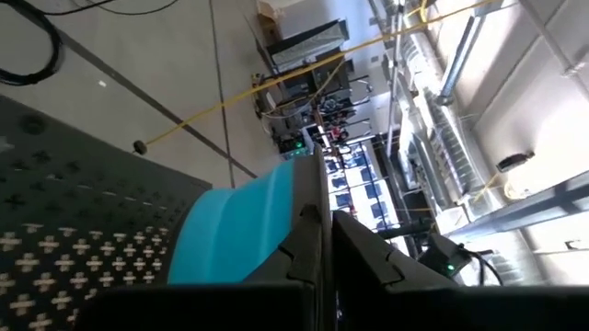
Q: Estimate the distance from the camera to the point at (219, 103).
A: 10.2 feet
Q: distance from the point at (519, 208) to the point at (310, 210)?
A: 9.2 feet
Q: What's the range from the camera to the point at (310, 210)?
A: 0.3 feet
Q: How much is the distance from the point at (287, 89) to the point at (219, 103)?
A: 7.4 feet
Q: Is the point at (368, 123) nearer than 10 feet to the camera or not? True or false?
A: false
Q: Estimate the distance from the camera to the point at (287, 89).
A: 16.9 feet
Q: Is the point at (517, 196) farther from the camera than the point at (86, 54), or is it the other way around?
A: the point at (517, 196)
